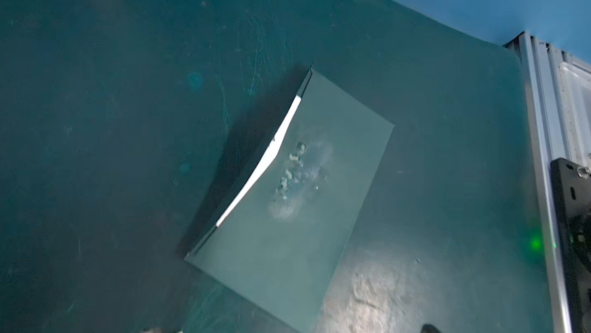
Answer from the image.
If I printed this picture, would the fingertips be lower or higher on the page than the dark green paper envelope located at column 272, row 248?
lower
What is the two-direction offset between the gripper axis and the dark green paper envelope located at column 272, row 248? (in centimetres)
left 1.3, down 6.6
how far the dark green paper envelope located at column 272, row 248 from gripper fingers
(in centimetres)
13.2
